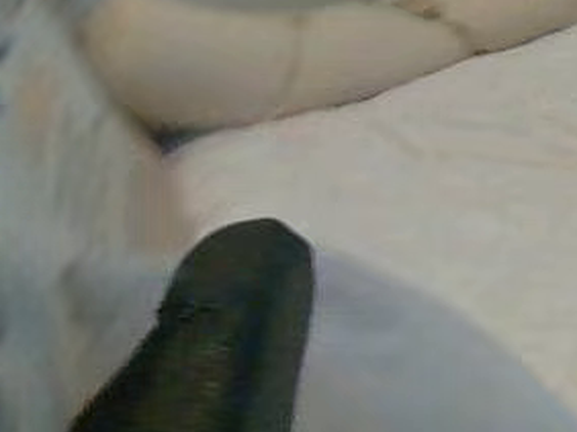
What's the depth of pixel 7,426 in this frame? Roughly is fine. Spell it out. twelve inches
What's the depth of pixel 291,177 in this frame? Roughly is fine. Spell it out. thirty-five inches
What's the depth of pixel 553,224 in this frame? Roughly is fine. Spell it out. twenty-seven inches
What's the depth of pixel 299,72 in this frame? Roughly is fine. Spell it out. forty-one inches
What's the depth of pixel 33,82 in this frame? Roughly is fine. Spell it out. twenty-five inches
